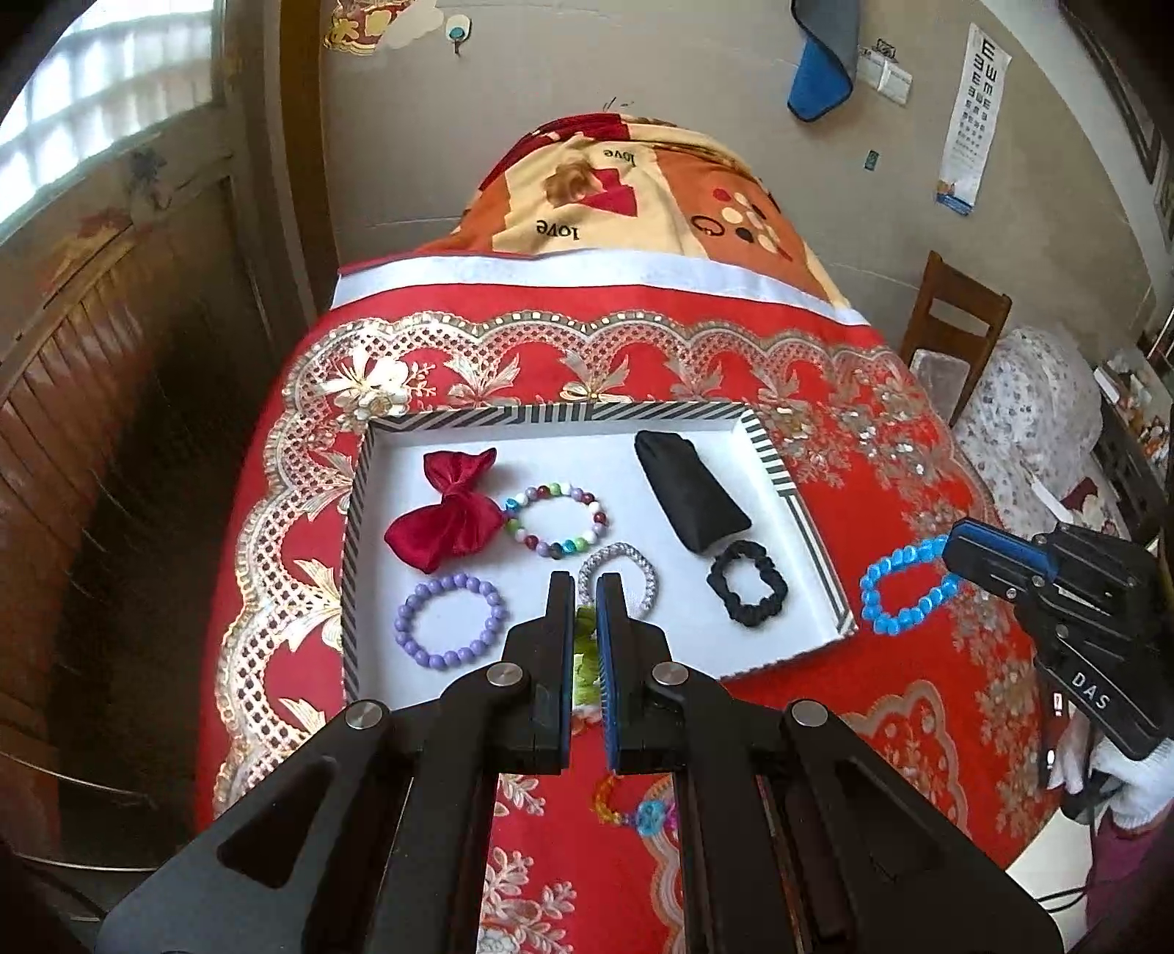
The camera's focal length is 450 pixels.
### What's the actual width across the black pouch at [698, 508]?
4 cm

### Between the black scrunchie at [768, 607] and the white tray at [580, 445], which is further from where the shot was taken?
the white tray

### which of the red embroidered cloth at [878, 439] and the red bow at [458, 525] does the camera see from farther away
the red embroidered cloth

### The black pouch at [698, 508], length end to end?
10 cm

